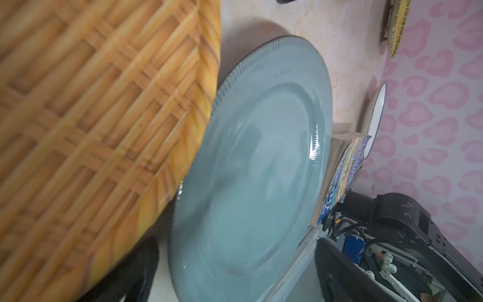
Is it true that the part of the orange woven plate at (91, 118) is anywhere but the right half of the image?
Answer: yes
If the photo were rotated 180 degrees, which side would the orange woven plate at (91, 118) end up on, right or left?
Answer: right
